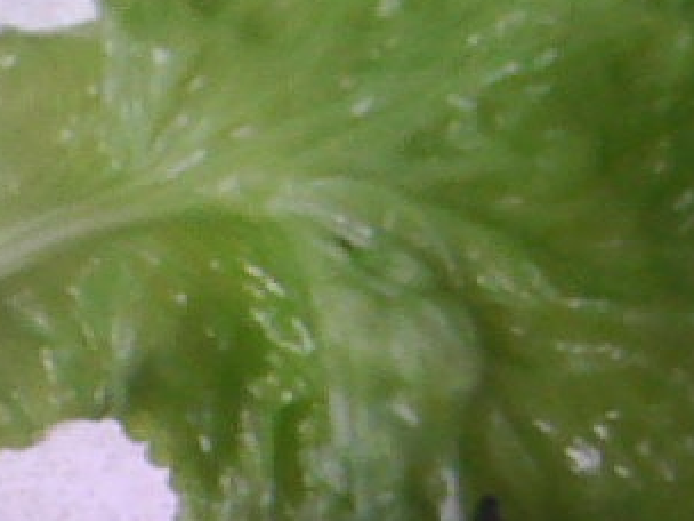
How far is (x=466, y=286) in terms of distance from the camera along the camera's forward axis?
0.122 metres

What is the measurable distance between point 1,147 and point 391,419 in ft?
0.188

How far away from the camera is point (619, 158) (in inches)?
5.07

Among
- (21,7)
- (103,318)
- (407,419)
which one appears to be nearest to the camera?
(407,419)

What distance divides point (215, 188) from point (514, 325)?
37 millimetres

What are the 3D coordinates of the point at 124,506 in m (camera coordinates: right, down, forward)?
(-0.030, 0.033, 0.149)

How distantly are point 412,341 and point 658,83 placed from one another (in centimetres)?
4.3

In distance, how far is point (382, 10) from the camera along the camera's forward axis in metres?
0.136

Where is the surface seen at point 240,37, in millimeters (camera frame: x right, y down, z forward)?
(-12, -26, 135)

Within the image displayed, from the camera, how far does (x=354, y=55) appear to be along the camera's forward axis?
133 mm

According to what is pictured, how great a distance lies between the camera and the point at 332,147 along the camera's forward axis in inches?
5.05

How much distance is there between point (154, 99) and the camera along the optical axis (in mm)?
133

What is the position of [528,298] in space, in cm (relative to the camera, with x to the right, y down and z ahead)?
(2.0, 0.4, 12.2)

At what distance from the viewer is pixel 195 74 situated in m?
0.133

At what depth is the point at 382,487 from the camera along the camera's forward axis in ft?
0.369

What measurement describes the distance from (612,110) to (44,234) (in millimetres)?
67

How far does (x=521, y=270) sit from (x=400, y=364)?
1.8 centimetres

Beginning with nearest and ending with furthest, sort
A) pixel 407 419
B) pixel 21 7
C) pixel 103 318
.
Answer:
1. pixel 407 419
2. pixel 103 318
3. pixel 21 7

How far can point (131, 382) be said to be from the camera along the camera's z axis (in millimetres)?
133

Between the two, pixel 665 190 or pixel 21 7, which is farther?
pixel 21 7

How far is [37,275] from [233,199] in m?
0.025
